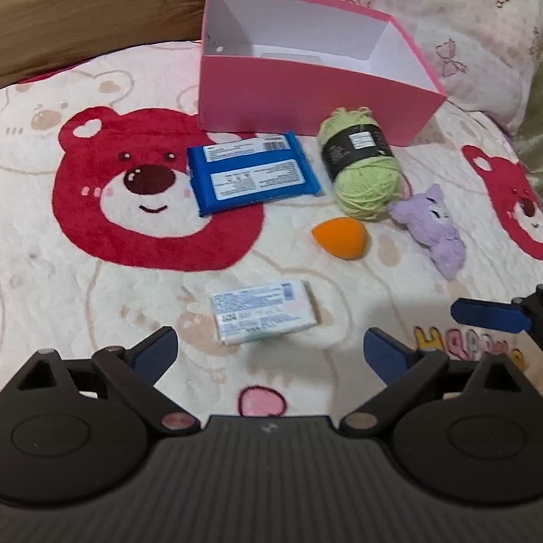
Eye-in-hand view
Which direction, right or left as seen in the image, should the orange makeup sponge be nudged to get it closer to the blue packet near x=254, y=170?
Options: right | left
left

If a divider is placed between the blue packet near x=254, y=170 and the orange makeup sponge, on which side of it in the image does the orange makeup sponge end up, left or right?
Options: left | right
right

